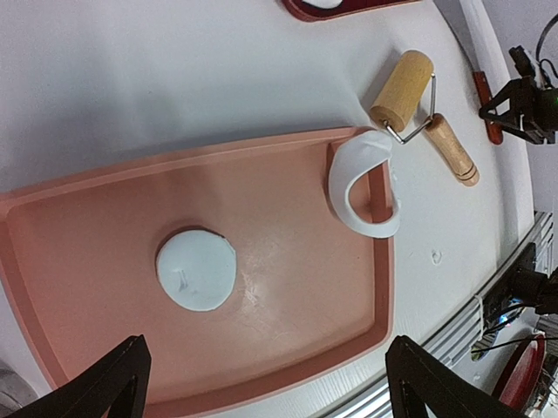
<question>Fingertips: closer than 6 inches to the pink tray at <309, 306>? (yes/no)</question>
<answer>no</answer>
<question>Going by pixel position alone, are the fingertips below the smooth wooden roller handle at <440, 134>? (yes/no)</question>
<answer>yes</answer>
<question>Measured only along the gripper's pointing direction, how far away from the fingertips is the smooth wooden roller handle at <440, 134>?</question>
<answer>approx. 9.2 inches</answer>
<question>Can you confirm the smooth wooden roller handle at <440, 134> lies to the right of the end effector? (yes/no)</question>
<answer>yes</answer>
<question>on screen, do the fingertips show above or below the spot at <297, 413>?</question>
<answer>above</answer>
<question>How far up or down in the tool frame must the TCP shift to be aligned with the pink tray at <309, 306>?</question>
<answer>4.5 inches down</answer>
